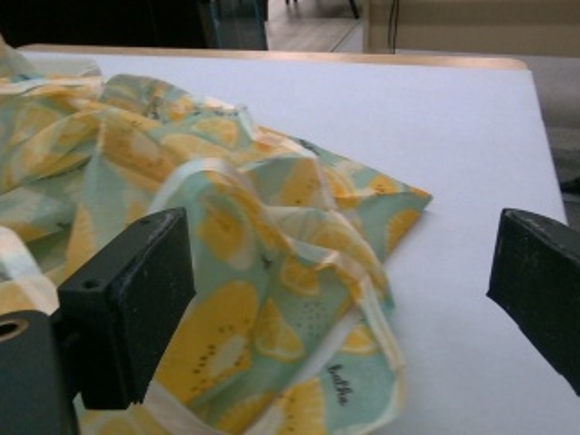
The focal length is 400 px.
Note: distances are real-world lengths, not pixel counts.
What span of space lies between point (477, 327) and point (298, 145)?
13.0 cm

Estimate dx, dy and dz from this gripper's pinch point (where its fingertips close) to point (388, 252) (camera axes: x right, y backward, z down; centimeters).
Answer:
(3.6, -9.9, 1.3)

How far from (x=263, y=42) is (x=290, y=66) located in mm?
1804

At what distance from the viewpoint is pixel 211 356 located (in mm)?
149

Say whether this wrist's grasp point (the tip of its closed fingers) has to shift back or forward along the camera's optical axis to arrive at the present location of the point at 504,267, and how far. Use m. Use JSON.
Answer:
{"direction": "back", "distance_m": 0.020}

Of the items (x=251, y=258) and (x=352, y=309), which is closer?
(x=251, y=258)

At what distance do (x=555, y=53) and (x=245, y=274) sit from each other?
1536 mm

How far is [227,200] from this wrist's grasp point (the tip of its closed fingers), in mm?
47

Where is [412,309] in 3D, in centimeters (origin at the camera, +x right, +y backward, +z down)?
(5.9, -18.4, 4.4)

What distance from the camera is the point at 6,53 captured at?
24.4 centimetres

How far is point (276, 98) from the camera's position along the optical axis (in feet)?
1.270

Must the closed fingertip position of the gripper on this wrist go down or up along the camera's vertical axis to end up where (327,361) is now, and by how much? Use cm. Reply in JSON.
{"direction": "down", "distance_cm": 5.3}

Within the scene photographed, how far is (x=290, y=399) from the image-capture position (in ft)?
0.507

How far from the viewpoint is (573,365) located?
0.071 metres

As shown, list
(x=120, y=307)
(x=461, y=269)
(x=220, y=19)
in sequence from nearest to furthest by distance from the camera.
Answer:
(x=120, y=307)
(x=461, y=269)
(x=220, y=19)

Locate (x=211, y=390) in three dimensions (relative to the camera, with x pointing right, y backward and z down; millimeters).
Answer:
(-29, -150, 65)

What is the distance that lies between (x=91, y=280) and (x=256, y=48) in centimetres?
212.1

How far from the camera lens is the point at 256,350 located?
0.161m

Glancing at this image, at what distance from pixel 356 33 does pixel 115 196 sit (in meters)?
2.858

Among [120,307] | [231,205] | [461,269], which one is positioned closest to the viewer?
[120,307]

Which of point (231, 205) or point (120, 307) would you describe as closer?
point (120, 307)

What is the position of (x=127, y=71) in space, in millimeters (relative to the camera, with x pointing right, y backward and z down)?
(-199, -501, -180)

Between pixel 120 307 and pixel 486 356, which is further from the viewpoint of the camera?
pixel 486 356

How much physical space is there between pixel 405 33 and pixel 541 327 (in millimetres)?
1524

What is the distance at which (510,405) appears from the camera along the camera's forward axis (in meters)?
0.145

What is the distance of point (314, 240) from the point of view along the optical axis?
0.596 feet

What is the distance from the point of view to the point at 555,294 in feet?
0.245
